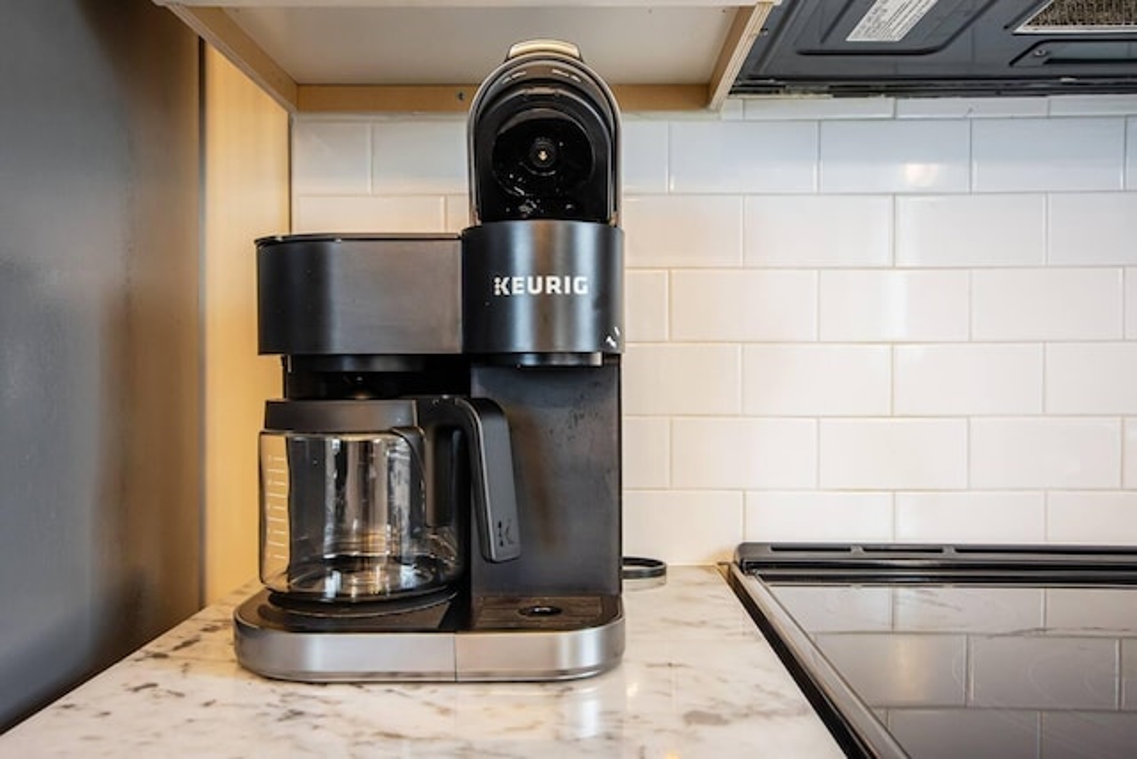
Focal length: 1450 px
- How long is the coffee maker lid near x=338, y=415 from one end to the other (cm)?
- 13 cm
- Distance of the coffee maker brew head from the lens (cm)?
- 127 cm
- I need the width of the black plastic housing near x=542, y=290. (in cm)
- 13 cm
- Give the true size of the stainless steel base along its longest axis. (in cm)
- 31 cm
